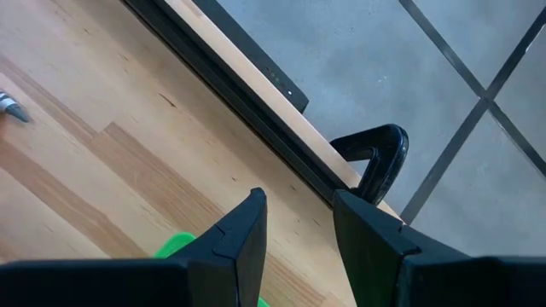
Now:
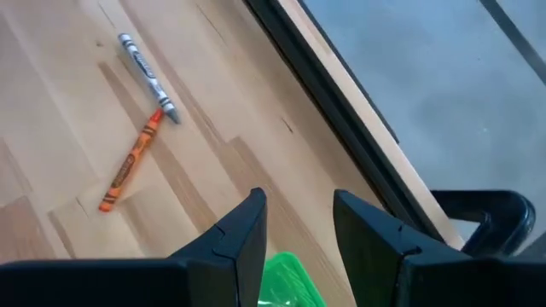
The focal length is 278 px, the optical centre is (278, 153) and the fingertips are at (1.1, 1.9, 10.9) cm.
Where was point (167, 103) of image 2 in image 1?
[4, 99]
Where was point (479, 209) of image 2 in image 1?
[368, 146]
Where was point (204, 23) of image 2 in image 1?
out of view
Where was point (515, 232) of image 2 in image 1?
[394, 159]
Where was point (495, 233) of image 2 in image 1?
[381, 164]
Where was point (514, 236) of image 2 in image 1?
[393, 163]
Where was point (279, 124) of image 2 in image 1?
[157, 100]
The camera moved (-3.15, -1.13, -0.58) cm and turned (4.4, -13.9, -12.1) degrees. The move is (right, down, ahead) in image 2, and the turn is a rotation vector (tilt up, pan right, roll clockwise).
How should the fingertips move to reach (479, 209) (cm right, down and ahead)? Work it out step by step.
Match in image 1: (368, 146)
Lens distortion: small, but the shift is too small to rely on once the turn is undone
Depth by eye ≈ 23.8 cm
Right of the camera ≈ 17.5 cm
Down from the camera ≈ 4.8 cm
Offset = (right, down, depth) - fingertips = (17.5, 4.8, 23.8) - (1.1, 1.9, 10.9) = (16.4, 2.9, 12.9) cm
Would closing now pinch that exact spot? no
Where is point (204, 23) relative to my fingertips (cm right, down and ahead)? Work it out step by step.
Match in image 1: out of view, so can't triangulate
Depth by eye ≈ 25.0 cm
Right of the camera ≈ -6.7 cm
Down from the camera ≈ -11.9 cm
Offset = (right, down, depth) - fingertips = (-6.7, -11.9, 25.0) - (1.1, 1.9, 10.9) = (-7.8, -13.8, 14.1) cm
Would closing now pinch that exact spot? no
